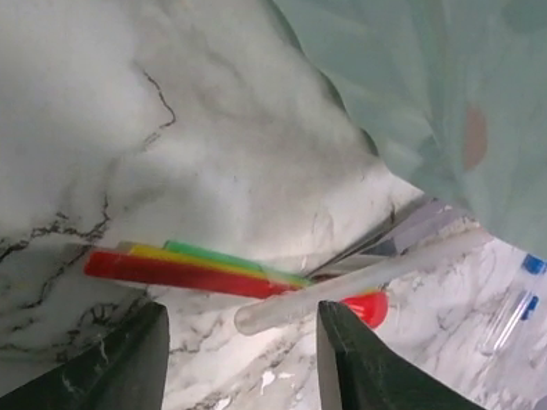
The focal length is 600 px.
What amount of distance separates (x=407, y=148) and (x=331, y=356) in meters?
0.093

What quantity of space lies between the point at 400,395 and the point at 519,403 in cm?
60.4

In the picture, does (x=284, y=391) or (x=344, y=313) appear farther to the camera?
(x=284, y=391)

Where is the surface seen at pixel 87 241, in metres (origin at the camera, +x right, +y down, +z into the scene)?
(-0.039, 0.008, 0.127)

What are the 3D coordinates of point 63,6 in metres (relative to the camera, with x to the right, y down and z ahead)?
(-0.037, -0.034, 0.106)

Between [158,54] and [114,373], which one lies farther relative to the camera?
[158,54]

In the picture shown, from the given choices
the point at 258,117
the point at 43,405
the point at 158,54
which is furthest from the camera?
the point at 258,117

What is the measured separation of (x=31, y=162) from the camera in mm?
111

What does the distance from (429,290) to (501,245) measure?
0.291ft

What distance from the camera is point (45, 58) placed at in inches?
4.18

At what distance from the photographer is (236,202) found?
0.159m

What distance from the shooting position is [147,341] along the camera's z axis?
12.0 centimetres

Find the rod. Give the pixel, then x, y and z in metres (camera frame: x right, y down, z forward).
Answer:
[359,283], at (0.031, 0.029, 0.217)

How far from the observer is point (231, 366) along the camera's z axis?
18.4cm

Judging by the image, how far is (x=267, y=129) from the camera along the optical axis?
0.158 m

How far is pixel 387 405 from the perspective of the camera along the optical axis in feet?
0.265

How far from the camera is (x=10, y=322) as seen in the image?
119 millimetres

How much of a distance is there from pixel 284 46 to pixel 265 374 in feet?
0.359
